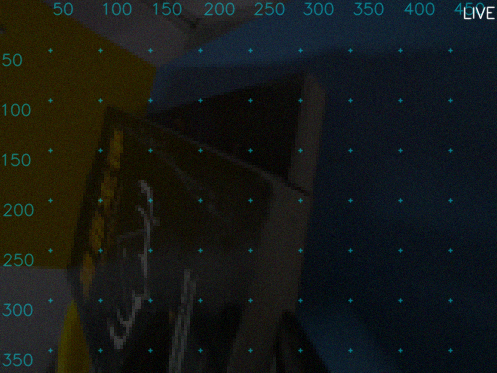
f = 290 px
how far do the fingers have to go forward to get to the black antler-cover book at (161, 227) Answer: 3.6 cm
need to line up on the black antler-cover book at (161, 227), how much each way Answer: 2.3 cm to the left; 1.0 cm up
